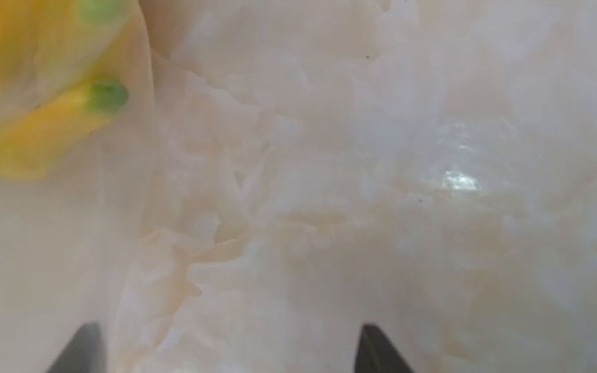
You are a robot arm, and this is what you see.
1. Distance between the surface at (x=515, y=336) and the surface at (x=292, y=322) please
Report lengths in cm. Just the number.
6.8
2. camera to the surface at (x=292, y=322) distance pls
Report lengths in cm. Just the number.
17.5
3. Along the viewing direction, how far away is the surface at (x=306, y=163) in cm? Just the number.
17.8
